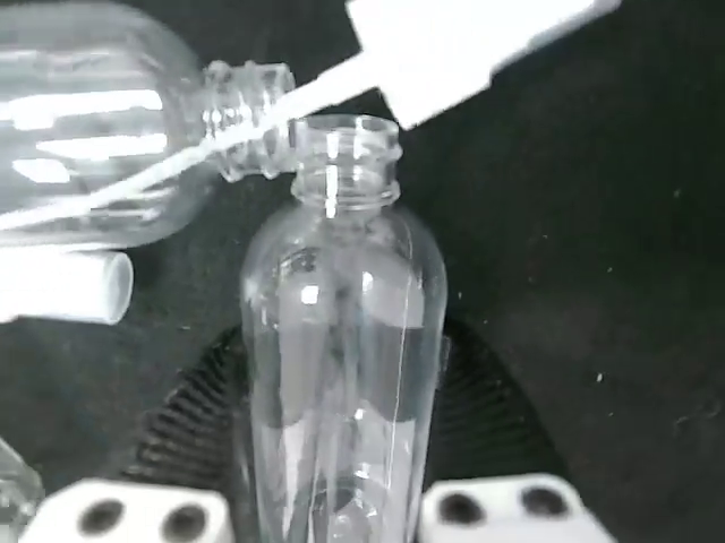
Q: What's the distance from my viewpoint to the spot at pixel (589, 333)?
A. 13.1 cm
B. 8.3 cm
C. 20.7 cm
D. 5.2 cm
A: A.
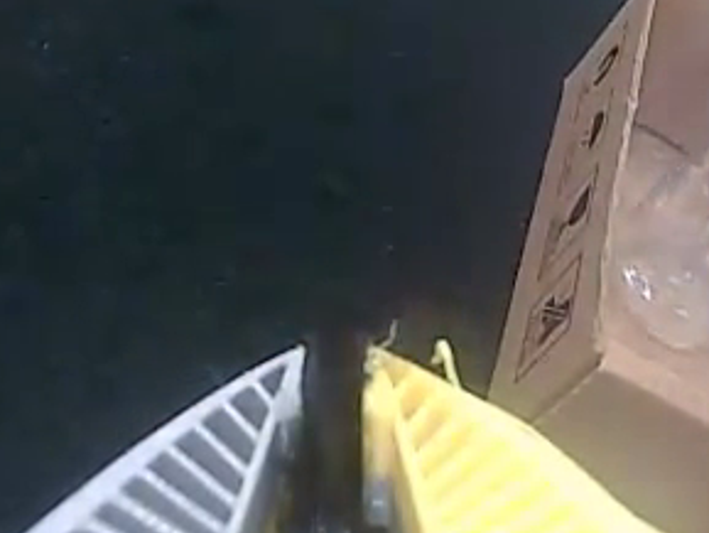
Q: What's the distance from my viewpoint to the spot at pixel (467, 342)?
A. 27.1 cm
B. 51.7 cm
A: A.
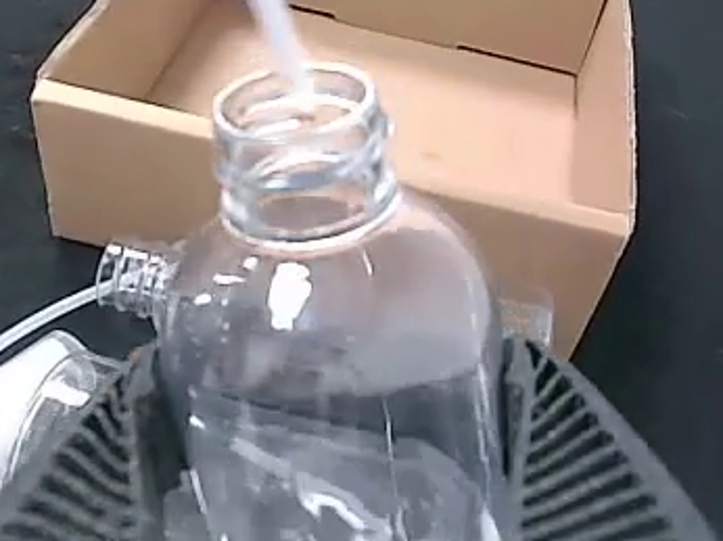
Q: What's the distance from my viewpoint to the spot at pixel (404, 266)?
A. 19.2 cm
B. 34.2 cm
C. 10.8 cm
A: C.
